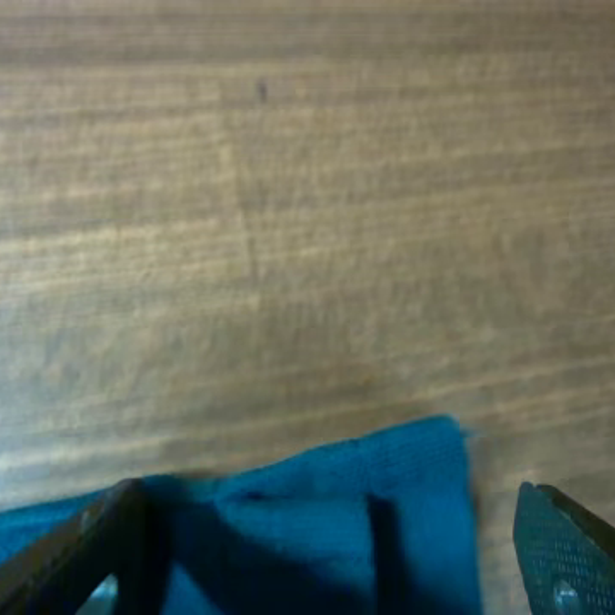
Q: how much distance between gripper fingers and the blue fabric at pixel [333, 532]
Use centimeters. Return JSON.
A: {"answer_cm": 1.1}
